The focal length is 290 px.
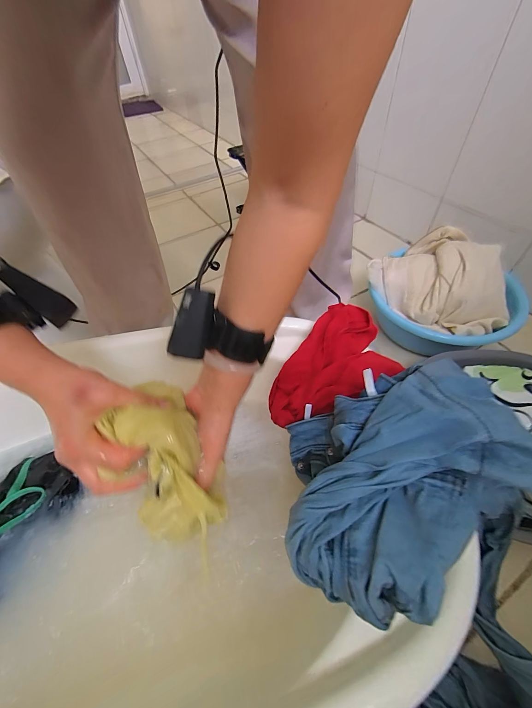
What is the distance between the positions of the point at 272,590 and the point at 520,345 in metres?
0.84

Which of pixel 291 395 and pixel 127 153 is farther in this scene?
pixel 127 153

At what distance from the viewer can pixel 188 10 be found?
1.63 metres

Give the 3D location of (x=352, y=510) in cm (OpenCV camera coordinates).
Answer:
(7.1, 12.8, 23.8)

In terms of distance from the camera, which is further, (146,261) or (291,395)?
(146,261)

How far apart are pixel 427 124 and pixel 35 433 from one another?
1152 millimetres

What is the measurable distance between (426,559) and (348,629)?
0.12 m

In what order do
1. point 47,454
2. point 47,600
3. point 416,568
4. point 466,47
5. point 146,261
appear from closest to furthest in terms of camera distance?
point 416,568, point 47,600, point 47,454, point 146,261, point 466,47

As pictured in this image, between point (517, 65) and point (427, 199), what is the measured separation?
0.935 feet

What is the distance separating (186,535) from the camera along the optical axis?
307mm

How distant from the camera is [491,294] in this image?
56.4 centimetres

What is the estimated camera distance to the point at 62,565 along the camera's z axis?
0.39 metres

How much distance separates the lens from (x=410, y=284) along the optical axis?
23.59 inches

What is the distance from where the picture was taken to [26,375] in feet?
0.83

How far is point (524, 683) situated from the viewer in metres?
0.31

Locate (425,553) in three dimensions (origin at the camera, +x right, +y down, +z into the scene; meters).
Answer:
(0.112, 0.140, 0.204)

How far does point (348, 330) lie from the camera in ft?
1.30

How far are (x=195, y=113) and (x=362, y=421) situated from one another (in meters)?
2.32

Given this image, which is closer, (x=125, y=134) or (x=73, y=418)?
(x=73, y=418)

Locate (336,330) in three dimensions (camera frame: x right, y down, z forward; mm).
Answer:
(94, -31, 390)

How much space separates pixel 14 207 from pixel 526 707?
954 mm

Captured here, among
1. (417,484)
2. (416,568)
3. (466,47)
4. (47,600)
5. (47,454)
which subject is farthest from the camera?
(466,47)

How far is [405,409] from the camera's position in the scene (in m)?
0.25
